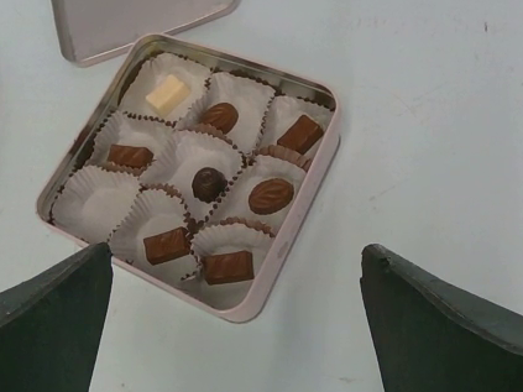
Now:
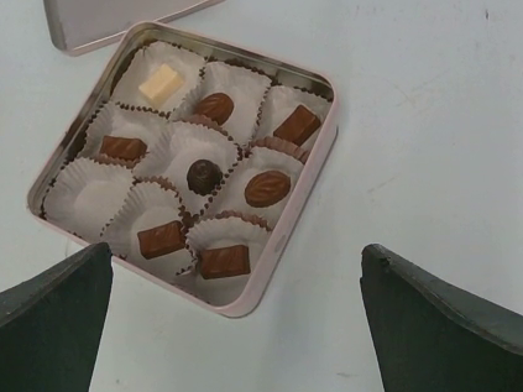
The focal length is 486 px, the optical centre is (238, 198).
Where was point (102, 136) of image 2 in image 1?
[109, 145]
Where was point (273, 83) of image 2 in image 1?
[277, 93]
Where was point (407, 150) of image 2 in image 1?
[408, 158]
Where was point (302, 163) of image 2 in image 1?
[305, 171]
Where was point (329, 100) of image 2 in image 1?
[331, 110]
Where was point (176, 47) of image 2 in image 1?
[182, 58]
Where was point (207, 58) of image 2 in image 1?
[212, 69]
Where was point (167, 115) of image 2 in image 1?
[173, 124]
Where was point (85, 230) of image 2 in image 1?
[93, 236]
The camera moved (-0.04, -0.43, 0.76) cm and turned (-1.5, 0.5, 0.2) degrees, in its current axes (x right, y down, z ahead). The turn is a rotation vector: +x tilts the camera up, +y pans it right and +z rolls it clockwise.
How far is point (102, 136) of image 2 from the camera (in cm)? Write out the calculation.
Match in image 1: (109, 145)
Lens distortion: small
Without the rotation = (109, 145) rotated by (1.5, -0.5, -0.2) degrees = (104, 132)
Disparity in y = 132 - 136 = -4 px, too small to triangulate
Estimated depth: about 39.4 cm
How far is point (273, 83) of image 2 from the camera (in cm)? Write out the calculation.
Match in image 1: (277, 93)
Lens distortion: small
Without the rotation = (277, 93) rotated by (1.5, -0.5, -0.2) degrees = (273, 80)
Disparity in y = 80 - 83 = -3 px, too small to triangulate
Estimated depth: about 37.9 cm
